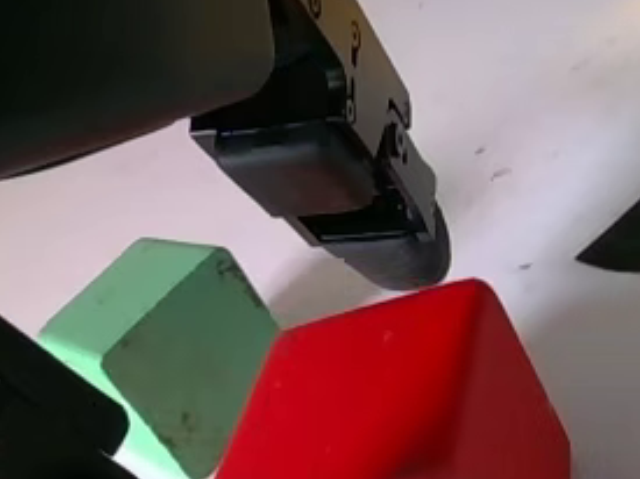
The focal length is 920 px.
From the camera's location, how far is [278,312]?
297 mm

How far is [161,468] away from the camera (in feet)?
0.83

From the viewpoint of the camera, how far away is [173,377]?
237 millimetres

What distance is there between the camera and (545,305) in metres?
0.24

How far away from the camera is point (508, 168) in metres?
0.29

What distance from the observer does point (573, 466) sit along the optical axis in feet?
0.63

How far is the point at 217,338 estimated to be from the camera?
9.64 inches

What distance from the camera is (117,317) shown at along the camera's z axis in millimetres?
236
